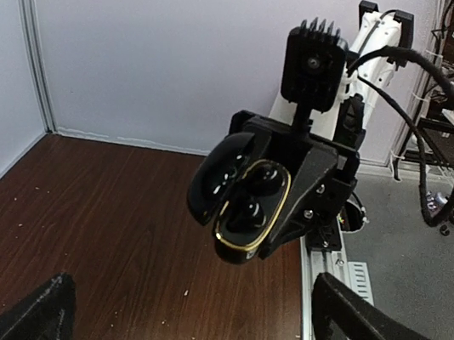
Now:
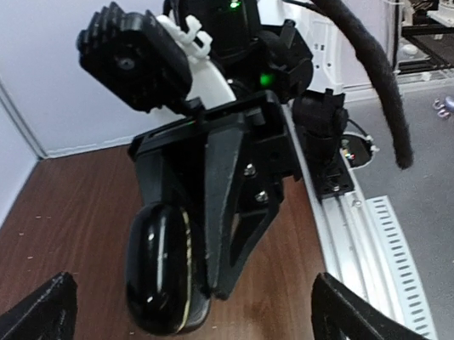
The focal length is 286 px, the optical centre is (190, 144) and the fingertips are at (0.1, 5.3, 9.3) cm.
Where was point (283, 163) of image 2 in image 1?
[331, 204]
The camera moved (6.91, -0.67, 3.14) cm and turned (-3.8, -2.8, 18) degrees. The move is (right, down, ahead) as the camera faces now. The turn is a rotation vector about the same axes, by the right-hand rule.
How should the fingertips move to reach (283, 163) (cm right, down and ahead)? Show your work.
In image 1: (331, 204)
Lens distortion: too large to triangulate
Depth by eye ~ 16.0 cm
Right of the camera ~ 5.4 cm
Down from the camera ~ 1.1 cm
From the fingertips = (right, down, depth) - fingertips = (5.4, 1.1, 16.0) - (0.1, 5.3, 9.3) = (5.3, -4.2, 6.7) cm
Would the fingertips close on that exact spot? no
